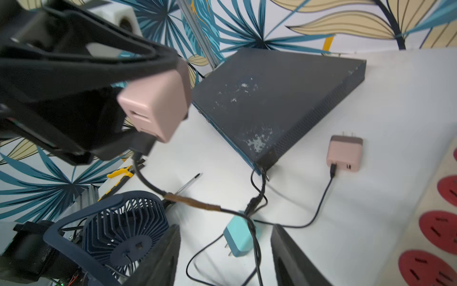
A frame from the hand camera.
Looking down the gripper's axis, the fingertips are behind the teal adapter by 0.095 m.
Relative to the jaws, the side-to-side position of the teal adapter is 0.017 m to the right.
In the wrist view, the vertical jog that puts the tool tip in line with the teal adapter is 0.136 m down.
